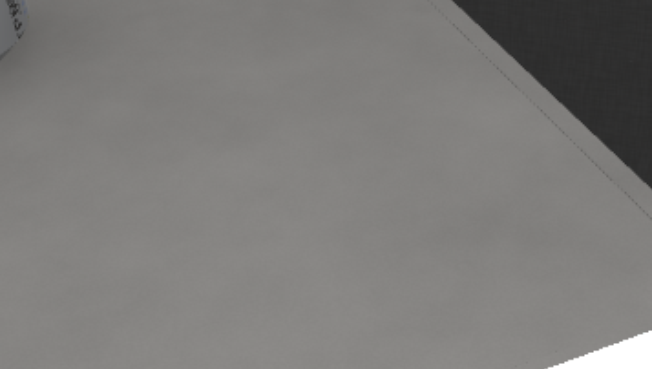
range to the spot at pixel [404, 346] (cm) = 25.8
est. distance the spot at pixel [294, 147] to the spot at pixel [433, 55] (cm) = 6.8
nearest to cam (the spot at pixel [408, 31]|the spot at pixel [364, 183]) = spot at pixel [364, 183]
the spot at pixel [433, 55] camera depth (cm) = 37.1
